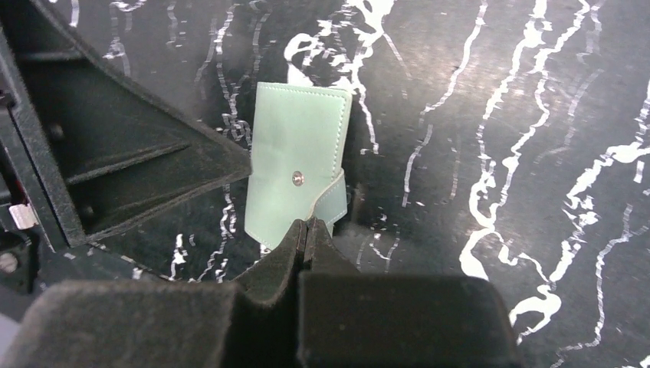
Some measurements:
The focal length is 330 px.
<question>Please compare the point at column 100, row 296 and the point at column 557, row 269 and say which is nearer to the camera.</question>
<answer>Should be the point at column 100, row 296.</answer>
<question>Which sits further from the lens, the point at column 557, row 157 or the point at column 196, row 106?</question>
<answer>The point at column 196, row 106 is further away.</answer>
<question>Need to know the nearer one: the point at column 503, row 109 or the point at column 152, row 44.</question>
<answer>The point at column 503, row 109 is closer.</answer>
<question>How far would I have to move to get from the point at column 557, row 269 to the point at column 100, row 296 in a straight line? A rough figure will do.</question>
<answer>About 9 in.</answer>
